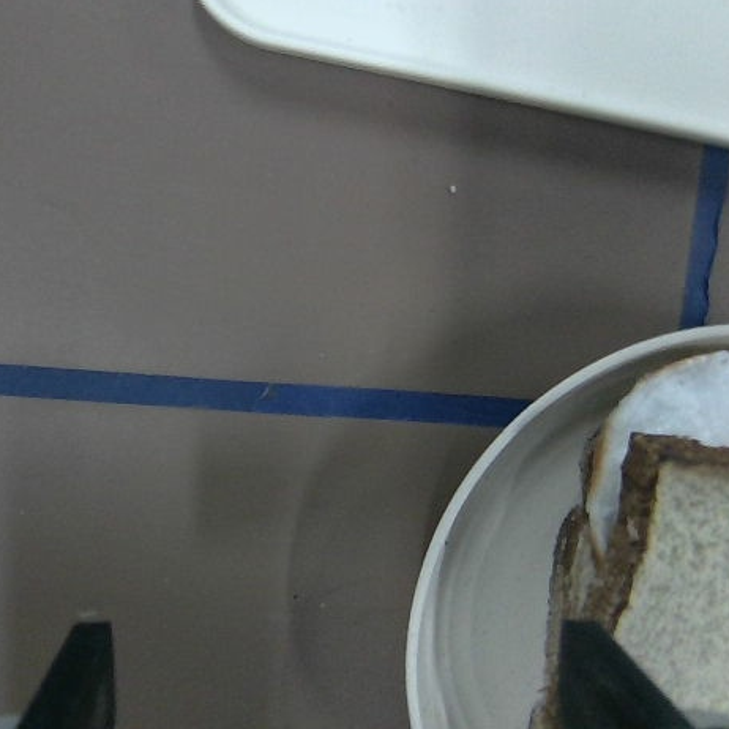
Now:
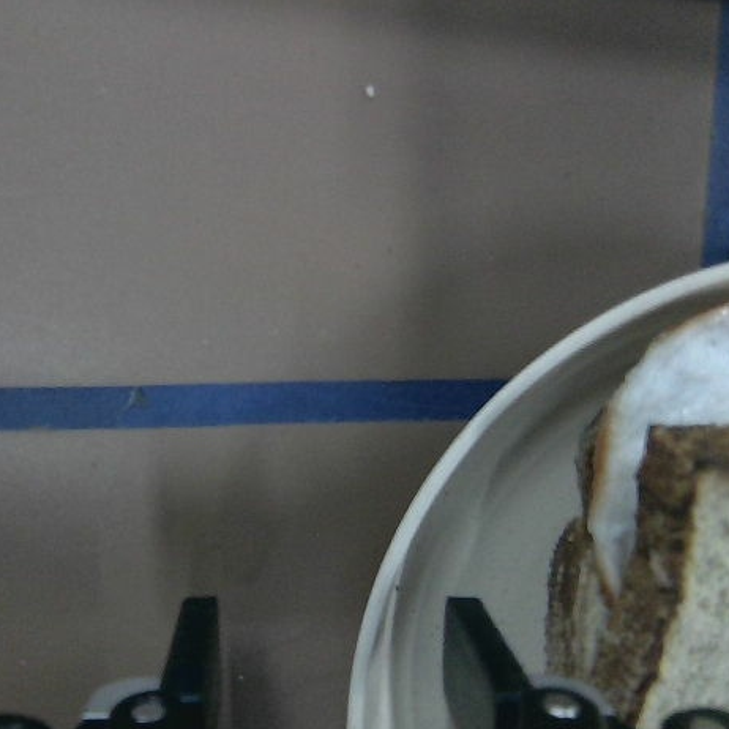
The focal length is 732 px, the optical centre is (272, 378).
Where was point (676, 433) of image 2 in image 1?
[649, 438]
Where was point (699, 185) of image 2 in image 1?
[680, 272]
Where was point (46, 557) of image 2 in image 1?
[193, 501]
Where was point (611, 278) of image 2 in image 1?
[613, 333]
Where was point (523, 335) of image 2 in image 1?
[547, 369]
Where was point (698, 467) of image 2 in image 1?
[661, 459]
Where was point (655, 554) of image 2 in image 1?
[630, 520]
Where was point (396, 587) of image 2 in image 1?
[445, 543]
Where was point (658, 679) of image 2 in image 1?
[628, 606]
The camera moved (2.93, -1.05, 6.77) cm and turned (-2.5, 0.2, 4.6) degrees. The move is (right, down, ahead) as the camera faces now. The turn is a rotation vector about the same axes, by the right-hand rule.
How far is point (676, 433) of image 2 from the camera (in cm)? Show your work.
Match in image 1: (649, 438)
Lens distortion: small
With the camera's turn undone = (649, 438) rotated by (2.5, -0.2, -4.6) degrees = (647, 376)
Disparity in y = 376 - 433 = -57 px
Pixels from centre = 376 - 378 = -2 px
Depth = (focal length * move down - pixels from centre * move ahead) / disparity = (732 * (-1.05) - (-2) * 6.77) / (-57) = (-768.6 - (-13.54)) / (-57) = -755.06 / (-57) = 13.2 cm
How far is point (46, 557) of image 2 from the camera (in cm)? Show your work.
Match in image 1: (193, 501)
Lens distortion: small
With the camera's turn undone = (193, 501) rotated by (2.5, -0.2, -4.6) degrees = (200, 474)
Disparity in x = 200 - 46 = 154 px
Pixels from centre = 200 - 272 = -72 px
Depth = (focal length * move right - pixels from centre * move ahead) / disparity = (732 * 2.93 - (-72) * 6.77) / 154 = (2144.76 - (-487.44)) / 154 = 2632.2 / 154 = 17.1 cm
